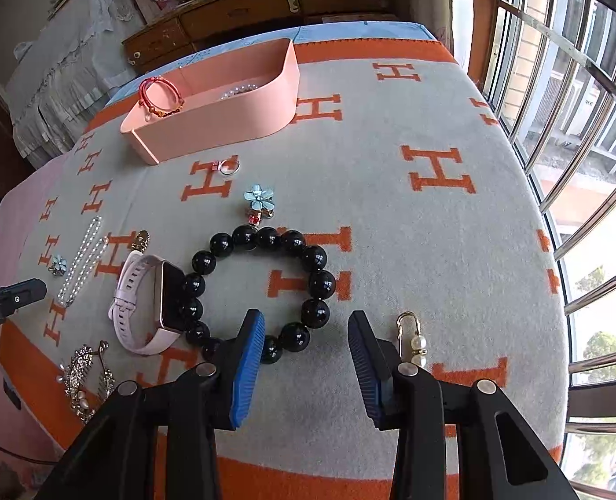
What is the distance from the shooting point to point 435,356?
0.395 feet

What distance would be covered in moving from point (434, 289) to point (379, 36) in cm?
37.3

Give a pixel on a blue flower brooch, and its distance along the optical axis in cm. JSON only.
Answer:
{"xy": [259, 197], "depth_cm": 17.0}

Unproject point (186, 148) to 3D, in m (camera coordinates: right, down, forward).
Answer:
(-0.113, -0.095, 0.222)

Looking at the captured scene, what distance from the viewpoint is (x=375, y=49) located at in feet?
0.889

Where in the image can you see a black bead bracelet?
(315,258)

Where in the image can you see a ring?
(229,166)

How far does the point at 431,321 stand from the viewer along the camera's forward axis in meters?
0.129

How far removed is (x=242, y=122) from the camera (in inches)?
7.89

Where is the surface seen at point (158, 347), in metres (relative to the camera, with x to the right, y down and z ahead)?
(-0.091, 0.059, 0.139)

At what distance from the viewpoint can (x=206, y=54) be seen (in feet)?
1.266

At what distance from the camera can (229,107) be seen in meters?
0.185

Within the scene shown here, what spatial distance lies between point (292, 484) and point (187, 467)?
0.319ft

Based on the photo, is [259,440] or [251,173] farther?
[251,173]

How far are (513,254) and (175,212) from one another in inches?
9.63

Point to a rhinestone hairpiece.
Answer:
(82, 371)

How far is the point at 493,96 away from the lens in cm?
63.0

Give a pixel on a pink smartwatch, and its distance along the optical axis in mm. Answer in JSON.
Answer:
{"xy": [143, 302], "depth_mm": 165}

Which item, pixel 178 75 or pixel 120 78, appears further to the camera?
pixel 120 78

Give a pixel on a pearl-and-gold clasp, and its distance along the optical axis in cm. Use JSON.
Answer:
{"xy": [415, 337], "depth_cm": 12.3}

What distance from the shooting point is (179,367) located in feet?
0.461

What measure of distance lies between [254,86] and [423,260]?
0.245m

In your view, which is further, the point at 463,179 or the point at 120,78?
the point at 120,78
